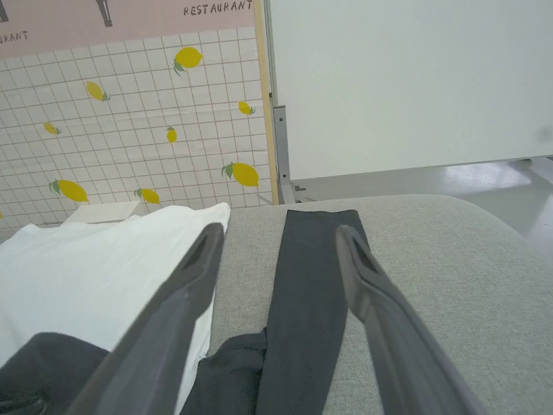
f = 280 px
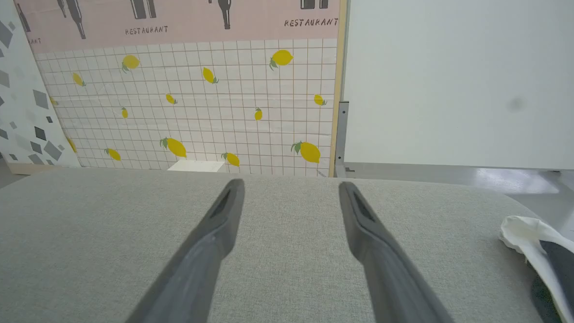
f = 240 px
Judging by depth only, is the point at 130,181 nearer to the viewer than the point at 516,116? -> yes
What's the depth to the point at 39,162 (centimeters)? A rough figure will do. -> 121 centimetres
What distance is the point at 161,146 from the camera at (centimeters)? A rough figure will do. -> 106 centimetres
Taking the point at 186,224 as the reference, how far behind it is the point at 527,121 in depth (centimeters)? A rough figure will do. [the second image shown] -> 63 centimetres
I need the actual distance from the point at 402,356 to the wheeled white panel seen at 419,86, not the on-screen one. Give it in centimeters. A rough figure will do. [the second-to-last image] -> 112 centimetres
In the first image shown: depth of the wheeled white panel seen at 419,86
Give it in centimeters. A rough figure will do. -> 97 centimetres
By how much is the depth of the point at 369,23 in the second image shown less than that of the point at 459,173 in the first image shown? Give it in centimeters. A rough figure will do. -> 36 centimetres
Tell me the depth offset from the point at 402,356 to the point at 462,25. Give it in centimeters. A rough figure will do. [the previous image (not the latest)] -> 82 centimetres
